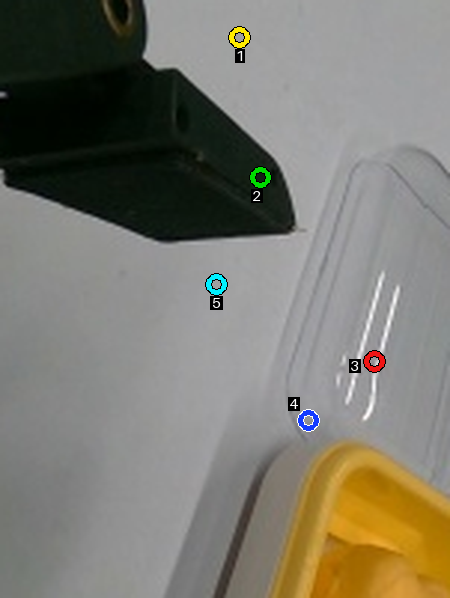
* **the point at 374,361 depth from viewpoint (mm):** 257
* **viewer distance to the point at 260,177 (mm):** 89
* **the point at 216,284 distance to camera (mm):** 215
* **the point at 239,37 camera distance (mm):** 243
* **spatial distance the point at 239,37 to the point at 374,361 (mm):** 130
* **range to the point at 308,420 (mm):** 229
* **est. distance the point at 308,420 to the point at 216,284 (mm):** 60
